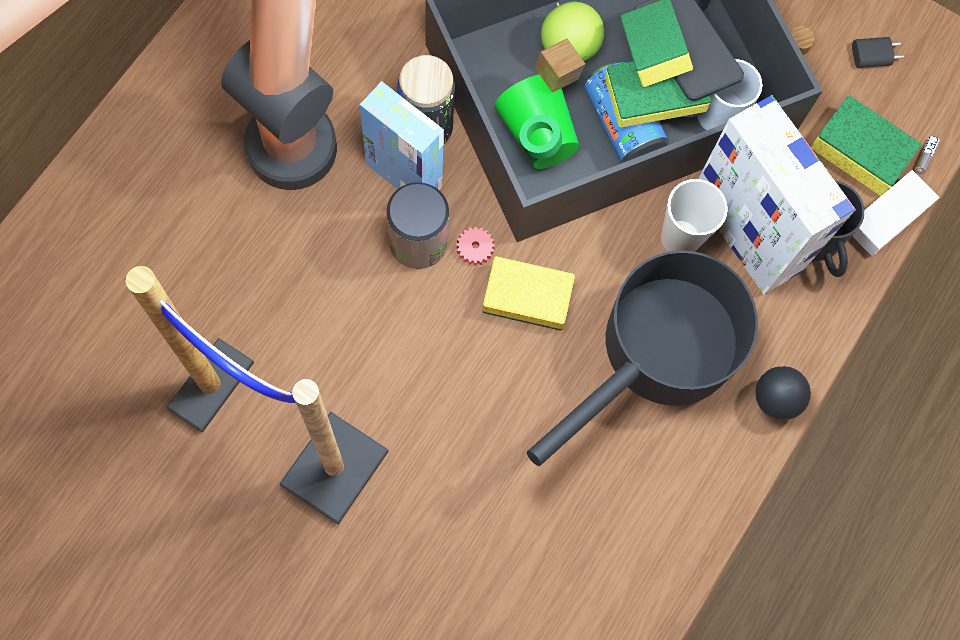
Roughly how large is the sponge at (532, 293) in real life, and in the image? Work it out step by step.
Actual span ≈ 10.0 cm
Edges: (488, 284), (568, 302)
Span in pixels = √((568 - 488)² + (302 - 284)²) = 82 px
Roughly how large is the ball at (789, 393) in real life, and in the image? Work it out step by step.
Actual span ≈ 6.4 cm
Edges: (755, 393), (810, 393)
Span in pixels = 810 - 755 = 55 px
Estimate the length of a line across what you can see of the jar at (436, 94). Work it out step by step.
Actual span ≈ 8.5 cm
Edges: (407, 62), (453, 113)
Span in pixels = √((453 - 407)² + (113 - 62)²) = 69 px
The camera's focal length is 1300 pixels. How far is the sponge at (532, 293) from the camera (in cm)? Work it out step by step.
Depth = focal length × actual span / span in pixels = 1300 × 10.0 / 82 = 158.5 cm
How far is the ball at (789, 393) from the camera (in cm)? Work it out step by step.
Depth = focal length × actual span / span in pixels = 1300 × 6.4 / 55 = 151.3 cm
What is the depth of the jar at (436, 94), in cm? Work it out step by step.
Depth = focal length × actual span / span in pixels = 1300 × 8.5 / 69 = 160.1 cm
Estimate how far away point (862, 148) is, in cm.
164.9
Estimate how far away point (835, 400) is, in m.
2.478
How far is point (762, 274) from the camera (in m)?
1.601
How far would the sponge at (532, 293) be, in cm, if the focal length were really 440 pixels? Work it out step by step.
Depth = focal length × actual span / span in pixels = 440 × 10.0 / 82 = 53.7 cm
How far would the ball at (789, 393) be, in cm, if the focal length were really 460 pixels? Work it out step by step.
Depth = focal length × actual span / span in pixels = 460 × 6.4 / 55 = 53.5 cm
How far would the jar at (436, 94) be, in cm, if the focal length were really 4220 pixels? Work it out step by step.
Depth = focal length × actual span / span in pixels = 4220 × 8.5 / 69 = 519.9 cm
